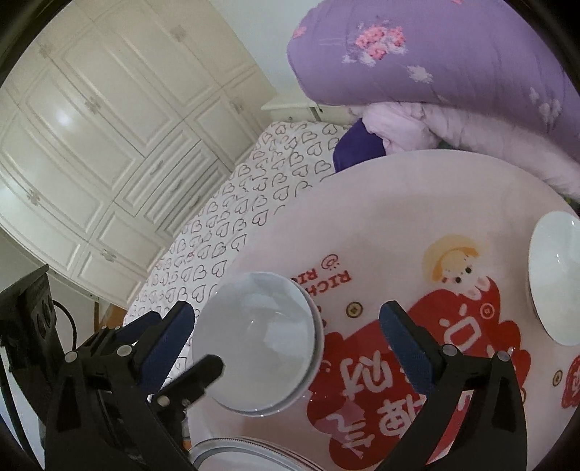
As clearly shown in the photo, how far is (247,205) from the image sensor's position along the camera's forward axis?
1.07m

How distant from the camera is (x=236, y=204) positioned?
3.654ft

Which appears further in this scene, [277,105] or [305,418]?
[277,105]

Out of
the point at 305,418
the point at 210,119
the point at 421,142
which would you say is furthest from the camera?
the point at 210,119

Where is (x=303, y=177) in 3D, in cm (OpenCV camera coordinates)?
(8.0, -27.2, 97.5)

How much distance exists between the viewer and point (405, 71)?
0.940ft

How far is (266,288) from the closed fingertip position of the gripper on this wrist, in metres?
0.06

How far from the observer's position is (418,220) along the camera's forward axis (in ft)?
0.70

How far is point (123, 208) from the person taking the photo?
1.27 meters

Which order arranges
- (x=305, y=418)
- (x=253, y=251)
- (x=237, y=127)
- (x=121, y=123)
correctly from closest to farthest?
1. (x=305, y=418)
2. (x=253, y=251)
3. (x=121, y=123)
4. (x=237, y=127)

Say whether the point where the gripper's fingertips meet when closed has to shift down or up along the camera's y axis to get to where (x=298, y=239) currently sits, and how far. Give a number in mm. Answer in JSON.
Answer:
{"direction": "up", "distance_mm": 34}

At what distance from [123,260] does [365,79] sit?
1825 millimetres

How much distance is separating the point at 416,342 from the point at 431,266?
14.6 centimetres

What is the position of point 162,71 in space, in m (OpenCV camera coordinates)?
(-0.864, -1.165, 1.046)

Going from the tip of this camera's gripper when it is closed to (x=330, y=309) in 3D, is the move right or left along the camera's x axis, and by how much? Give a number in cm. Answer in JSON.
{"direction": "right", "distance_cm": 4.3}

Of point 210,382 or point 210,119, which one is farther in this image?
point 210,119

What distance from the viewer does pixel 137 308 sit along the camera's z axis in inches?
44.50

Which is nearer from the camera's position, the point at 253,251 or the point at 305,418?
the point at 305,418

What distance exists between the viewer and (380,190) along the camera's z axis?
257 millimetres

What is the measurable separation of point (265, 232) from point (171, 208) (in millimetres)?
1448

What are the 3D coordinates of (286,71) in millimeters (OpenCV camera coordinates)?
(4, -1235, 1316)

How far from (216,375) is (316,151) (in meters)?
1.05

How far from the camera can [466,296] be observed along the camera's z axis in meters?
0.15

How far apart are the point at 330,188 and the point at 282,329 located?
196 mm

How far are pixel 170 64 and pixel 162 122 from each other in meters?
0.46

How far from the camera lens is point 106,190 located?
3.779 ft

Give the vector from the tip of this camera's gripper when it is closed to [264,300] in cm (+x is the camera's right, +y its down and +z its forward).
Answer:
(-2.1, 2.0, 6.8)
